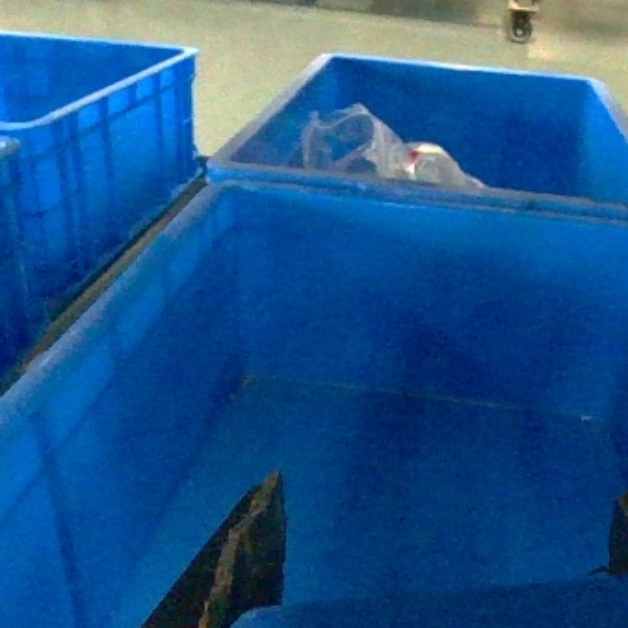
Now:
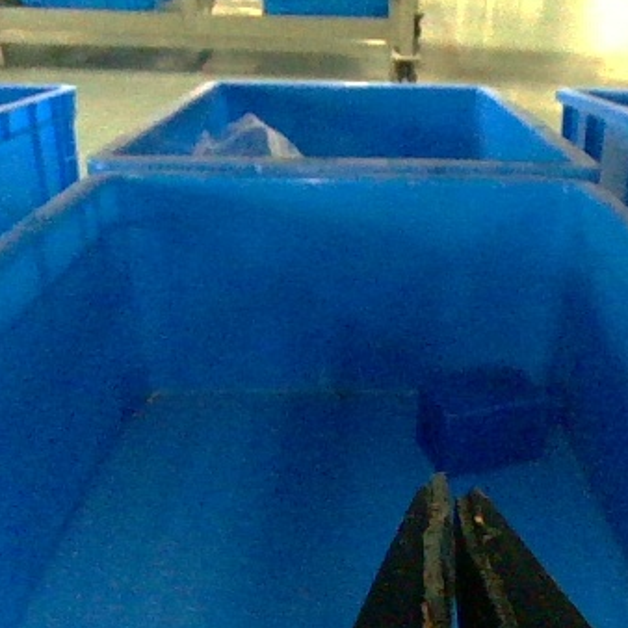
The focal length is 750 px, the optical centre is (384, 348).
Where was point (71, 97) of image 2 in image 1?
[192, 60]
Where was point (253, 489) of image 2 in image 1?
[328, 483]
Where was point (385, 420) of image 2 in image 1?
[453, 429]
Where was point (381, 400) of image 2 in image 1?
[452, 407]
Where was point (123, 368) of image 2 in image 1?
[225, 357]
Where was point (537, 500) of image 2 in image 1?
[582, 528]
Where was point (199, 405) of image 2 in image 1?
[288, 394]
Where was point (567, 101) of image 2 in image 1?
out of view
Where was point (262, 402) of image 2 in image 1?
[344, 396]
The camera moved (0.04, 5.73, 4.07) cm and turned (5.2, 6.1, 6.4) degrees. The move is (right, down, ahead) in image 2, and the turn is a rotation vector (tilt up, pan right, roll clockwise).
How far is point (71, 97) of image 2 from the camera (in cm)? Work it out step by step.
In image 1: (192, 60)
Lens distortion: small
Corrected for the turn = (192, 60) rotated by (-5.2, -6.1, -6.4) degrees = (84, 154)
Parallax in y = 154 - 97 = 57 px
Pixels from centre = 154 - 348 = -194 px
Depth = (focal length × move down - pixels from centre × move ahead) / parallax = (750 × 5.73 - (-194) × 4.07) / 57 = (4297.5 - (-789.58)) / 57 = 5087.08 / 57 = 89.2 cm
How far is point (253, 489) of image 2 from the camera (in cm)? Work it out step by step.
In image 1: (328, 483)
Lens distortion: small
Corrected for the turn = (328, 483) rotated by (-5.2, -6.1, -6.4) degrees = (265, 567)
Parallax in y = 567 - 489 = 78 px
Pixels from centre = 567 - 348 = 219 px
Depth = (focal length × move down - pixels from centre × move ahead) / parallax = (750 × 5.73 - 219 × 4.07) / 78 = (4297.5 - 891.33) / 78 = 3406.17 / 78 = 43.7 cm
